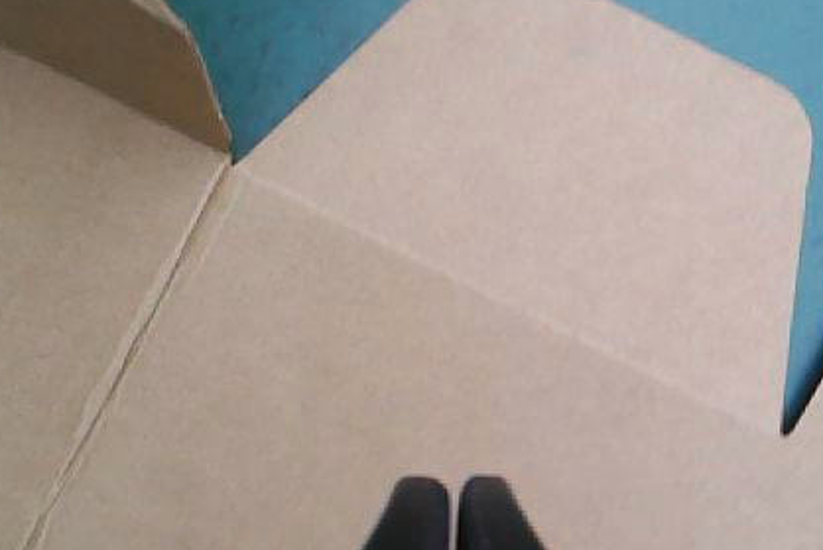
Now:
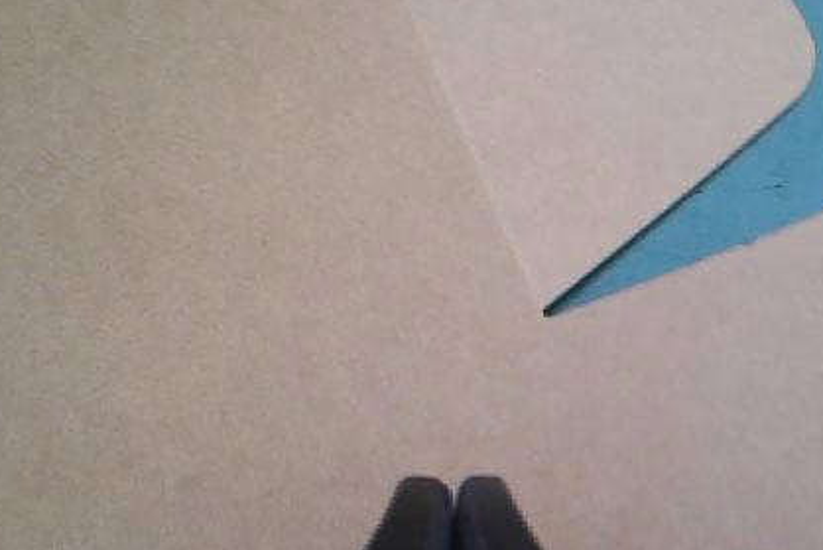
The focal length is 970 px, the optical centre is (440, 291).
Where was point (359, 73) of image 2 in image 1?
out of view
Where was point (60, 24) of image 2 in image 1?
out of view
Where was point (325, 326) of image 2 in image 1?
out of view
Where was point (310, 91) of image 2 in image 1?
out of view
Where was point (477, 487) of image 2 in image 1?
on the gripper
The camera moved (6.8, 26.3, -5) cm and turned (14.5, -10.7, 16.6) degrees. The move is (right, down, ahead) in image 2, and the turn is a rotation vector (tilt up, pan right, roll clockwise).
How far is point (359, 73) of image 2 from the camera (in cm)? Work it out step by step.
Match in image 1: out of view, so can't triangulate
Estimated depth ≈ 28.7 cm
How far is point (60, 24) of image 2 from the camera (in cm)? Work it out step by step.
Match in image 1: out of view, so can't triangulate
Estimated depth ≈ 31.0 cm
